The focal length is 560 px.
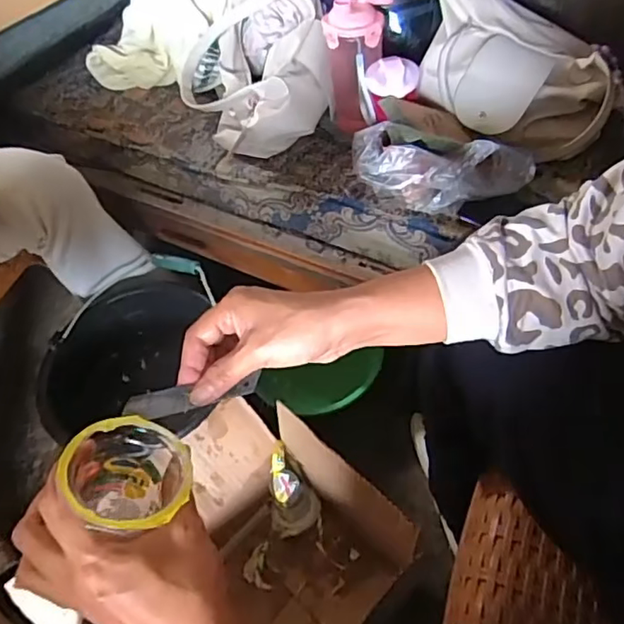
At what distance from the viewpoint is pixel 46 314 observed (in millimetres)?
1202

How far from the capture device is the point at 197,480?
30.18 inches

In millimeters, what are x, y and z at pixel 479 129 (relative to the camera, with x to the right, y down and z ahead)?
(237, -259, 753)

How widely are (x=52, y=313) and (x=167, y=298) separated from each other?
42.6 cm

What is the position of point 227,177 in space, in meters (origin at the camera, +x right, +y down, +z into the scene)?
(-0.124, -0.204, 0.837)

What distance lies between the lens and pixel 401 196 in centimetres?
72.6

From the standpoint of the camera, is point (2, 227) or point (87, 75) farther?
point (87, 75)

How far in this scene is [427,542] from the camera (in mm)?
853

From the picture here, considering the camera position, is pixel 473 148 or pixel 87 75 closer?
pixel 473 148

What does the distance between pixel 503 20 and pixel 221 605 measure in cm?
79.8

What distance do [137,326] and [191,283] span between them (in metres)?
0.12

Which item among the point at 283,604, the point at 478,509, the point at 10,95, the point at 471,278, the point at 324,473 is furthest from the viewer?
the point at 10,95

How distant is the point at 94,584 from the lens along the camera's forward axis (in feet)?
1.06

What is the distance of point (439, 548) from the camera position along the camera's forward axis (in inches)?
32.97

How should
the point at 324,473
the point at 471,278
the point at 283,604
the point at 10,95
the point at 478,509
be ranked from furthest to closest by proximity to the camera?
1. the point at 10,95
2. the point at 283,604
3. the point at 324,473
4. the point at 478,509
5. the point at 471,278

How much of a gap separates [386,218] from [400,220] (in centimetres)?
1.9

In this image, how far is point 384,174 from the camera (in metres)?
0.73

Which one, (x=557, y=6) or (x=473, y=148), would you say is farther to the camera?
(x=557, y=6)

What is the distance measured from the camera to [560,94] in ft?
2.32

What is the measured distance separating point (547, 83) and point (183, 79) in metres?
0.58

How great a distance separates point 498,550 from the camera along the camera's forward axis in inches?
20.75

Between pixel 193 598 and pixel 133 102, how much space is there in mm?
860

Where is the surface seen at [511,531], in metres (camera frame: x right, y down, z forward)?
(0.185, 0.200, 0.527)
